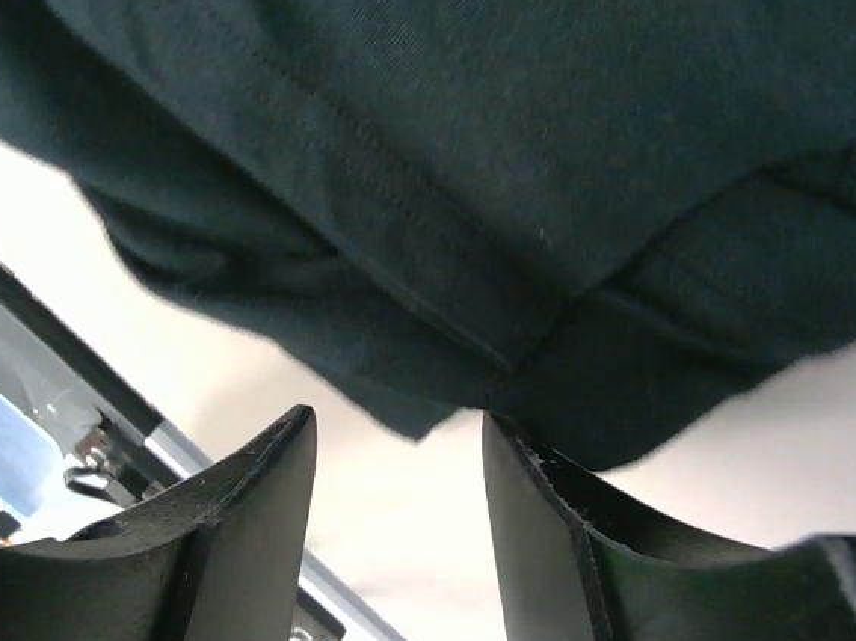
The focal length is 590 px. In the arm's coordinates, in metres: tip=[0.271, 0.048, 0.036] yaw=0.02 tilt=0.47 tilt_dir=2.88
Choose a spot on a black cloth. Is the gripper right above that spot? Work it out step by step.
Black cloth: at (571, 204)
Where the gripper would land: (424, 377)
Offset right in the image: about 0.028 m
Offset up in the image: about 0.061 m
Image right, in the arm's axes = (cos(yaw), sin(yaw)) = (cos(0.02), sin(0.02)) = (1.000, 0.020)
Image up, in the arm's axes = (-sin(yaw), cos(yaw)) = (-0.020, 1.000)
Move = offset right * image right + offset up * image up = 0.028 * (1.000, 0.020) + 0.061 * (-0.020, 1.000) = (0.027, 0.062) m
New position = tip + move = (0.271, 0.048) + (0.027, 0.062) = (0.298, 0.110) m
Length of the move = sqrt(0.027^2 + 0.062^2) = 0.068 m
Lined up (within 0.02 m)? 0.068 >= 0.02, so no
